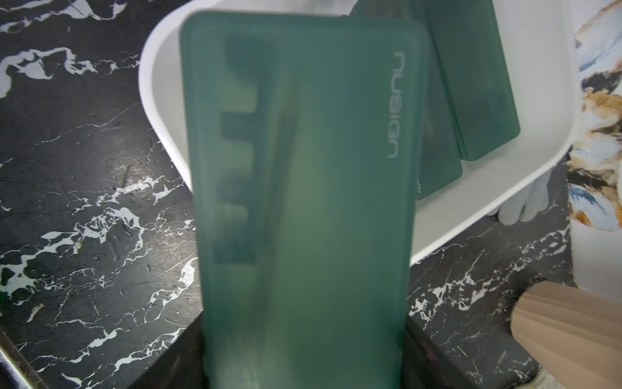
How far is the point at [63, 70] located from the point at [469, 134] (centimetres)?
39.5
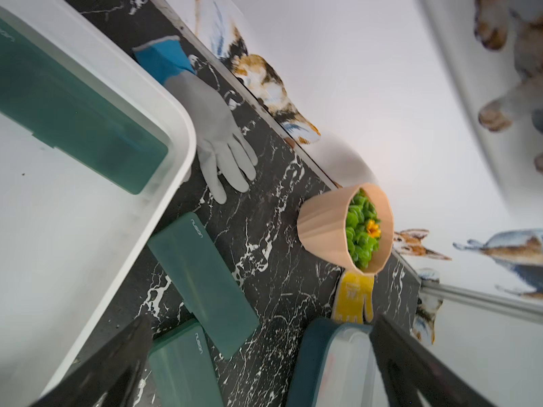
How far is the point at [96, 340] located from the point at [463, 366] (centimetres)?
84.5
